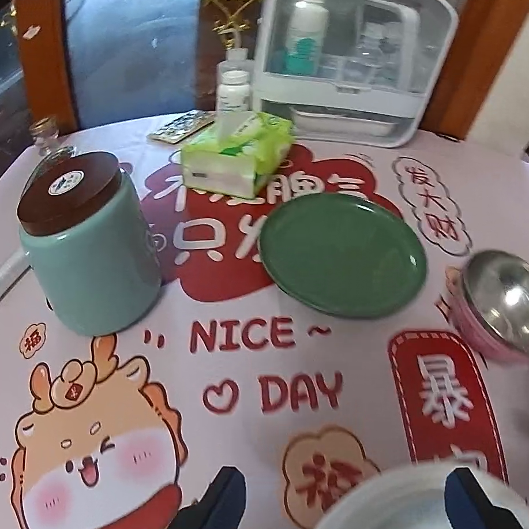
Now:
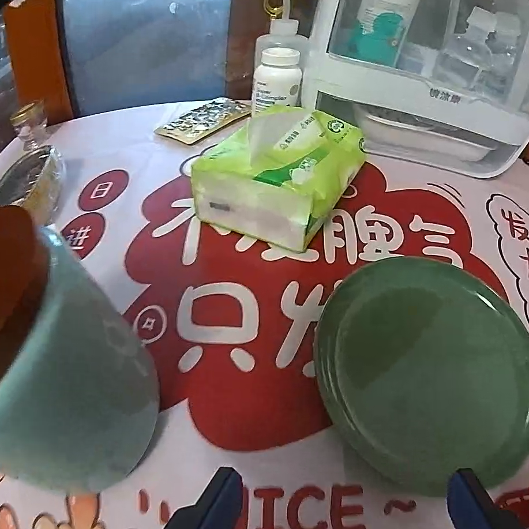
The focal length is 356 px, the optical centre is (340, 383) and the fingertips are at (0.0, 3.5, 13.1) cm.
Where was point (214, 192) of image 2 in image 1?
[194, 166]
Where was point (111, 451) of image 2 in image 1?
[131, 305]
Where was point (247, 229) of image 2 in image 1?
[216, 188]
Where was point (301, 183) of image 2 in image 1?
[248, 153]
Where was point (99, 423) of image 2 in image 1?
[128, 283]
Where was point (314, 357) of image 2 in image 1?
[260, 251]
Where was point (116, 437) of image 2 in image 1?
[136, 297]
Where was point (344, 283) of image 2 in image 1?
[278, 208]
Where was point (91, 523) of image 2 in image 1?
[108, 357]
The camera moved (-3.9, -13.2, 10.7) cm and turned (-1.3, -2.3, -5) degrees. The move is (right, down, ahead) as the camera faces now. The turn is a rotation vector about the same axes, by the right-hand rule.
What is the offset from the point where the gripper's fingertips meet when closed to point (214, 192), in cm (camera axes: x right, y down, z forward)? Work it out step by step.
Match in image 1: (194, 166)
Lens distortion: too large to triangulate
Depth ≈ 22.0 cm
Right of the camera ≈ -9.2 cm
Down from the camera ≈ -13.9 cm
From the fingertips = (right, down, depth) - fingertips = (-9.2, -13.9, 22.0) - (0.0, 3.5, 13.1) = (-9.2, -17.4, 8.9) cm
If I closed now, would that point be between the fingertips? no
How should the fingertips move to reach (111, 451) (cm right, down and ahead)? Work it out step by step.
Match in image 1: (131, 305)
Lens distortion: too large to triangulate
Depth ≈ 15.1 cm
Right of the camera ≈ -11.7 cm
Down from the camera ≈ 3.4 cm
From the fingertips = (right, down, depth) - fingertips = (-11.7, 3.4, 15.1) - (0.0, 3.5, 13.1) = (-11.7, -0.1, 2.0) cm
If I closed now, would that point be between the fingertips? no
